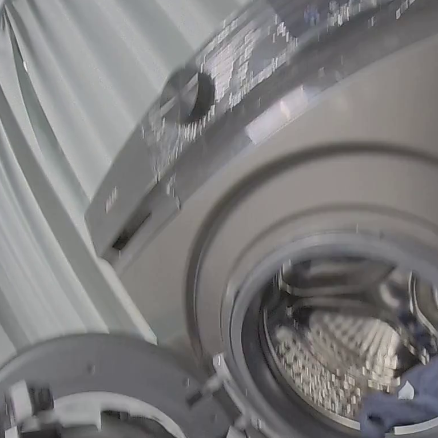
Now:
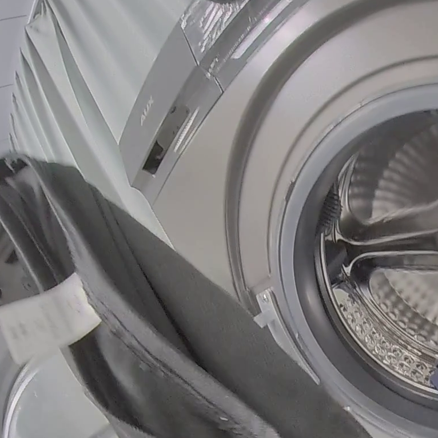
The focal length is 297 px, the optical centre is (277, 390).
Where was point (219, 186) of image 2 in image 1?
[180, 277]
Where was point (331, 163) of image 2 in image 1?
[269, 274]
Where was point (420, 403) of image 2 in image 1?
[347, 437]
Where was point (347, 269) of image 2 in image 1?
[289, 312]
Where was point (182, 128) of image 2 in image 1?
[145, 224]
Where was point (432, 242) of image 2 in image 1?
[361, 296]
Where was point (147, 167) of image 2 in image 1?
[115, 246]
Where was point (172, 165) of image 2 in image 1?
[138, 252]
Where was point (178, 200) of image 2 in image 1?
[144, 279]
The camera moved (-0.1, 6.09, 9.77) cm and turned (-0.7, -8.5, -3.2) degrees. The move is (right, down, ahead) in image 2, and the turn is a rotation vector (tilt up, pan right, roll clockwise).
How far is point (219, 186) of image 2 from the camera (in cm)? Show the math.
Same point in image 1: (180, 277)
Lens distortion: too large to triangulate
Depth by eye ≈ 27.7 cm
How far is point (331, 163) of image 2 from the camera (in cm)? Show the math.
Same point in image 1: (269, 274)
Lens distortion: too large to triangulate
Depth by eye ≈ 20.4 cm
